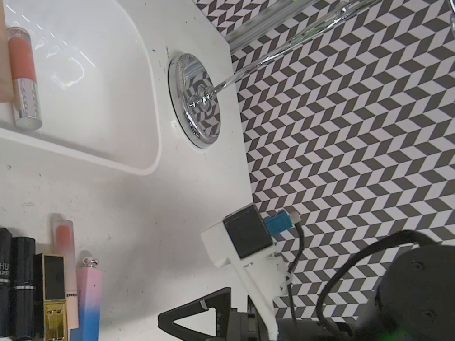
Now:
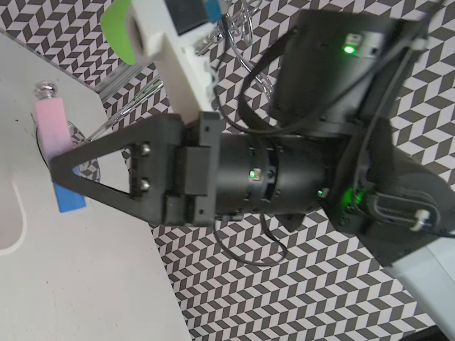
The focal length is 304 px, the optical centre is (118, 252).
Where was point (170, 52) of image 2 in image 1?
moved
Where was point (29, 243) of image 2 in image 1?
[146, 180]
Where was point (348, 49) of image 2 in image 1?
moved
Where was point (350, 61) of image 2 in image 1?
moved
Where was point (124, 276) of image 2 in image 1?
hidden
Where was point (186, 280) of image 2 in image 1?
hidden
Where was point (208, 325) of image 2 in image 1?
hidden
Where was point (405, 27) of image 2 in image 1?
moved
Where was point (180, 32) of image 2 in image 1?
moved
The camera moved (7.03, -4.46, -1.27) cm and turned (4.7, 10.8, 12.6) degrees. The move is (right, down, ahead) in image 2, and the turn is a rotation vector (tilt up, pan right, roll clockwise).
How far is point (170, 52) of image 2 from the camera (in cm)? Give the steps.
Match in image 1: it moved, so can't triangulate
Depth ≈ 20.3 cm
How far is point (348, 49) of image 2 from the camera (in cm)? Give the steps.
Match in image 1: it moved, so can't triangulate
Depth ≈ 17.7 cm
